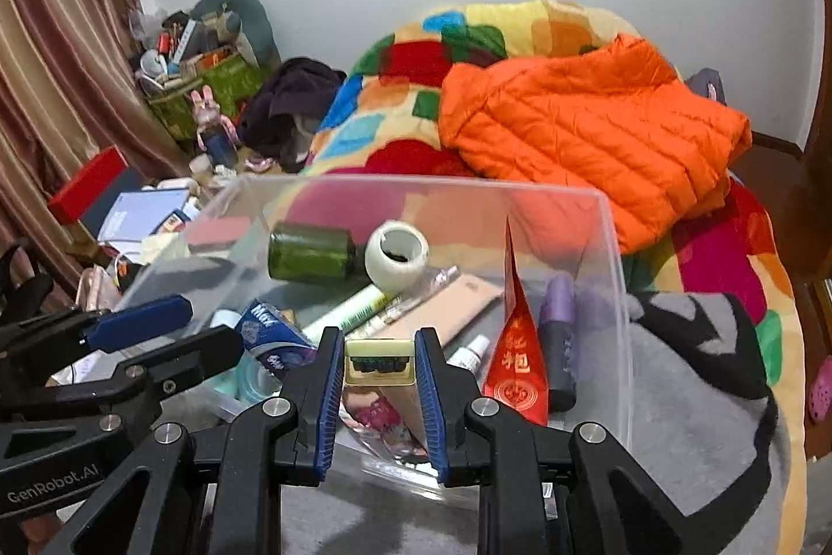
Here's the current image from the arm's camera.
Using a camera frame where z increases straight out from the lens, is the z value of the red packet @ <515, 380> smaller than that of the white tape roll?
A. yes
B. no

A

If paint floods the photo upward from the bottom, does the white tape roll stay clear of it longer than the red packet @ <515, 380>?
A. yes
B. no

A

